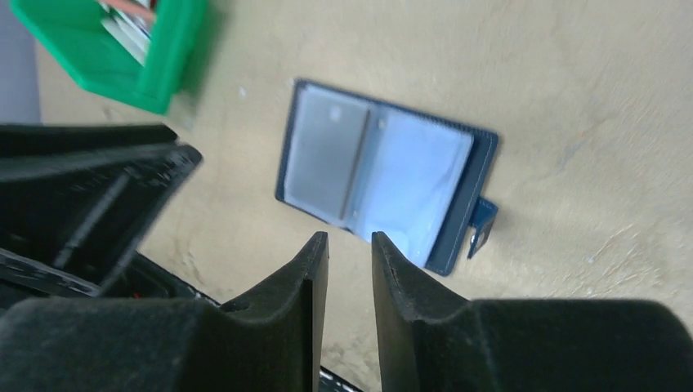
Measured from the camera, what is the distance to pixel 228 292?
37.7 centimetres

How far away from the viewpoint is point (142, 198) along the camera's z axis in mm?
172

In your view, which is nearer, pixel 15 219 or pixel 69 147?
pixel 15 219

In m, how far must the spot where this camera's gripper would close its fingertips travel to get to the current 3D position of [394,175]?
0.105

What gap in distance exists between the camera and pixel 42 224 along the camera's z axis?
0.148 meters

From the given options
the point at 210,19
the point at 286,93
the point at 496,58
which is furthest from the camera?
the point at 210,19

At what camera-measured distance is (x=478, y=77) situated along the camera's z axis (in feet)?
0.712

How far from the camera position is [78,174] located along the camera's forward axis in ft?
0.495

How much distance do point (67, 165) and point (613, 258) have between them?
0.905 feet

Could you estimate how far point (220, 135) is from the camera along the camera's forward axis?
339 mm

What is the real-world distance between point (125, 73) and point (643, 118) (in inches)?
16.20

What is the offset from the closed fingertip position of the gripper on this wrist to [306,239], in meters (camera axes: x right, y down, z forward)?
(-0.039, 0.017, 0.159)

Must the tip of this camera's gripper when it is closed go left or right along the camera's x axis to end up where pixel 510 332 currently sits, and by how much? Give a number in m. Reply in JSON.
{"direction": "right", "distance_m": 0.016}

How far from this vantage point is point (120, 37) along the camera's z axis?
0.369 m

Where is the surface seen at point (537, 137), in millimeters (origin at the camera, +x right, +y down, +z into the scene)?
(108, -38, 207)

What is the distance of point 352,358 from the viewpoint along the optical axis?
0.307 m

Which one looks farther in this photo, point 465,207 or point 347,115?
point 347,115

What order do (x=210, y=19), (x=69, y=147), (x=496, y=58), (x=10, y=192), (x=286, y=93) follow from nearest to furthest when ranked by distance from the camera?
(x=10, y=192) < (x=69, y=147) < (x=496, y=58) < (x=286, y=93) < (x=210, y=19)

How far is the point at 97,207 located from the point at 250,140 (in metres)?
0.172

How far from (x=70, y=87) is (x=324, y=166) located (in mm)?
422

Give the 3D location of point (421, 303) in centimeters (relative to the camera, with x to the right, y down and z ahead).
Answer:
(1.4, 2.2, 7.6)

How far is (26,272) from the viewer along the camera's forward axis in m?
0.141

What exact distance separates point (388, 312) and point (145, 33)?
389 millimetres

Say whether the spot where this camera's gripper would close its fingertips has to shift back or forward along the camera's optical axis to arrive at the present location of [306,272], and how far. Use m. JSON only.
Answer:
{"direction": "back", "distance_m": 0.052}

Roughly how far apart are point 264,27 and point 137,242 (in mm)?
205

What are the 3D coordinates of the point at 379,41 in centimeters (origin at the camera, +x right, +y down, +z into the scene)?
(1.8, -11.1, 24.4)

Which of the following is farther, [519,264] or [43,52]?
[43,52]
